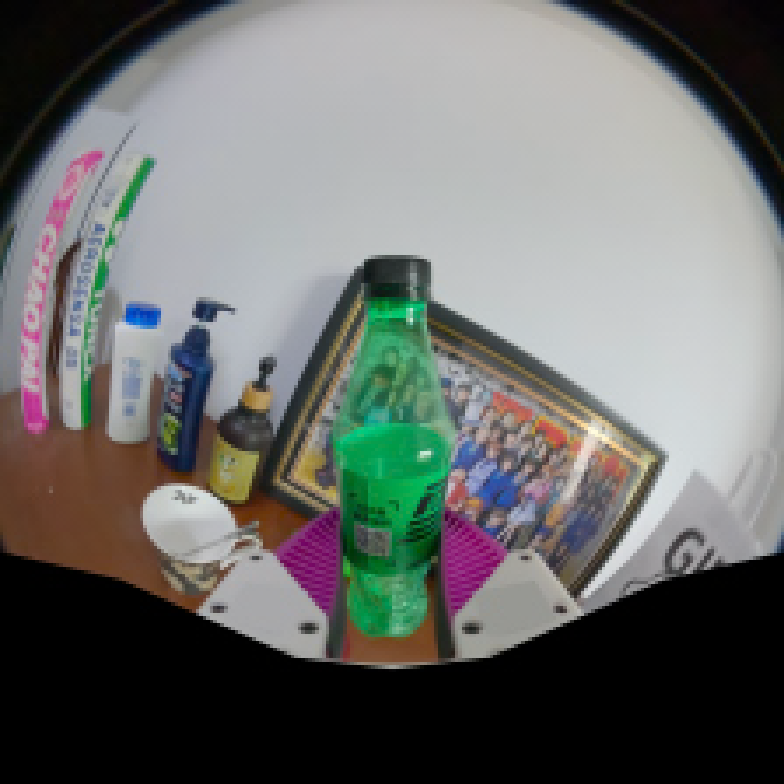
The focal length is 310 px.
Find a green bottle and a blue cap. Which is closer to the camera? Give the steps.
Green bottle: at (393, 432), depth ≈ 9.9 cm
Blue cap: at (141, 313), depth ≈ 27.8 cm
Depths: 9.9 < 27.8
Answer: green bottle
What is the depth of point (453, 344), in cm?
40.0
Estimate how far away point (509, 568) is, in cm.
8.8
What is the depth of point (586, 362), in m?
0.431
